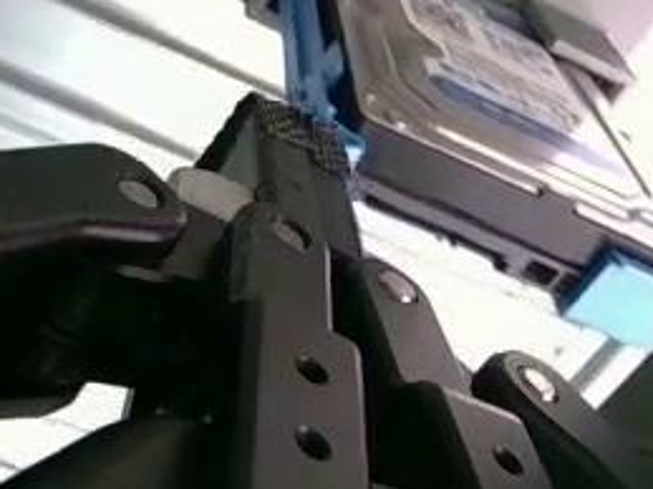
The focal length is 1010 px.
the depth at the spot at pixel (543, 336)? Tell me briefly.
The estimated depth of the spot at pixel (543, 336) from the camera is 0.458 m.

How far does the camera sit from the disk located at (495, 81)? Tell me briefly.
Measured from the camera, the disk located at (495, 81) is 0.276 m away.

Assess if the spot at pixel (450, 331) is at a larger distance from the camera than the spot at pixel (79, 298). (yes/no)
Yes.

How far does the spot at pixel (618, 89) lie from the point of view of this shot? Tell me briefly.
The spot at pixel (618, 89) appears at a camera distance of 0.339 m.

